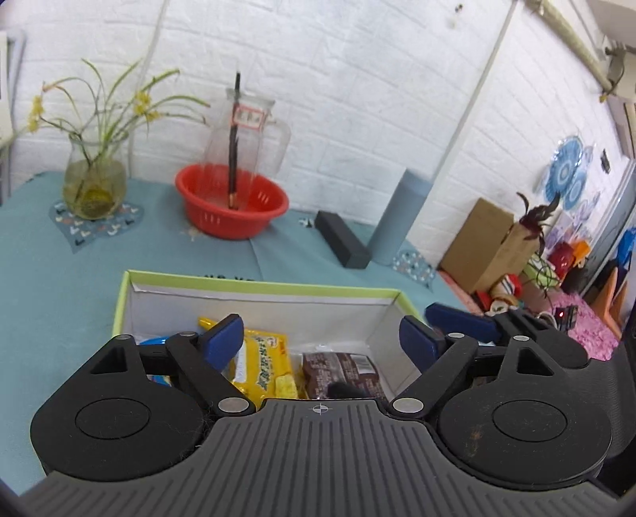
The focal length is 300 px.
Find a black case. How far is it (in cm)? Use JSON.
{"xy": [341, 245], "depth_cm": 52.4}
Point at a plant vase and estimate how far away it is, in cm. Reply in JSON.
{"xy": [95, 183], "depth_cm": 32.1}
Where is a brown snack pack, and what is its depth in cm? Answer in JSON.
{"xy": [338, 372], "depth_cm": 27.0}
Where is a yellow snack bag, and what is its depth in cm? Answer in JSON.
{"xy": [265, 365], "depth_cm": 23.1}
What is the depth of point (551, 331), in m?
0.155
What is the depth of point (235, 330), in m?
0.124
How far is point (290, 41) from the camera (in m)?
0.422
